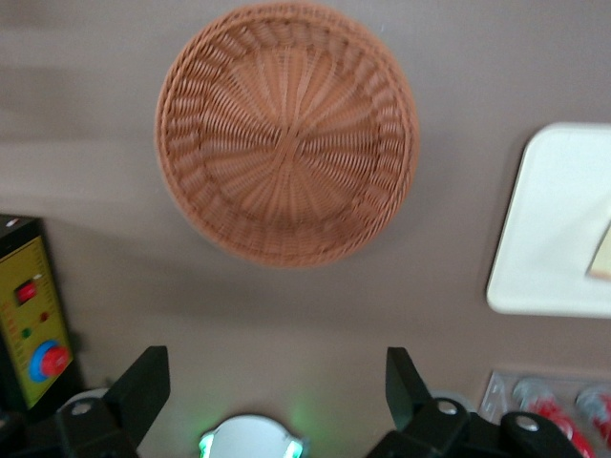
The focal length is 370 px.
Q: Is the separation between the basket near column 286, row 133 and the tool tip below 70 centimeters?
Options: Yes | No
A: Yes
